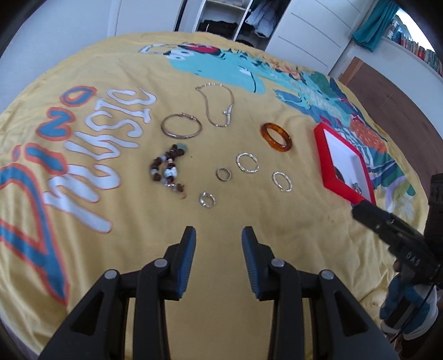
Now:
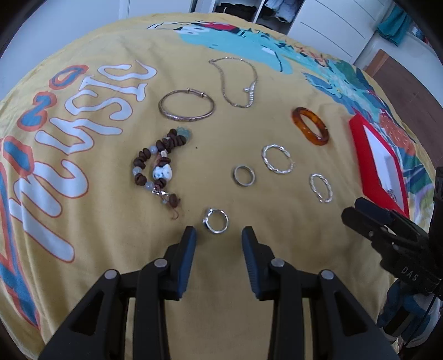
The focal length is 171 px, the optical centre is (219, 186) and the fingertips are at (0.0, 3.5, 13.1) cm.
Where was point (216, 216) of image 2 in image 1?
[207, 198]
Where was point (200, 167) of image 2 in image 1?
[194, 168]
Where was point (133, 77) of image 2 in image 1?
[139, 103]
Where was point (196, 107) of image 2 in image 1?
[188, 128]
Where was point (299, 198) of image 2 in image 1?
[265, 188]
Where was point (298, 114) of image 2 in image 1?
[265, 128]
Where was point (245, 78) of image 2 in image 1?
[224, 102]
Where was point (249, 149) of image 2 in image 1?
[227, 157]
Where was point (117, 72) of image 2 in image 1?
[124, 97]
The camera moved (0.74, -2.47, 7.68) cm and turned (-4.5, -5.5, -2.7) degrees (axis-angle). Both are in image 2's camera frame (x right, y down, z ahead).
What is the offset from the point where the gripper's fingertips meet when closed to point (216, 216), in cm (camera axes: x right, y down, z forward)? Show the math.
Same point in image 1: (207, 198)
Lens distortion: small
Without the rotation = (207, 198) rotated by (4.5, 5.5, 2.7) degrees = (223, 184)
Shift in y = 184 - 216 = -32 px
Pixels from centre = 184 - 186 = -2 px
Depth = (focal length × move down - pixels from centre × move ahead) / shift = (171 × (-2.47) - (-2) × 7.68) / (-32) = (-422.37 - (-15.36)) / (-32) = -407.01 / (-32) = 12.7 cm
Right of the camera = (x - centre x) × depth / focal length = (216 - 219) × 12.7 / 171 = -0.2 cm
Down from the camera = (y - centre y) × depth / focal length = (216 - 186) × 12.7 / 171 = 2.2 cm
From the fingertips = (right, down, depth) - fingertips = (-0.2, 2.2, 12.7) - (0.0, 3.5, 13.1) = (-0.2, -1.3, -0.4) cm
Is that point where the fingertips would close? maybe
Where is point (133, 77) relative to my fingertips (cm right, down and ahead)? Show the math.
Same point in image 1: (139, 103)
Lens distortion: too large to triangulate
Depth by eye ≈ 18.3 cm
Right of the camera ≈ -12.2 cm
Down from the camera ≈ -15.4 cm
From the fingertips = (right, down, depth) - fingertips = (-12.2, -15.4, 18.3) - (0.0, 3.5, 13.1) = (-12.2, -18.9, 5.2) cm
Is that point where the fingertips would close? no
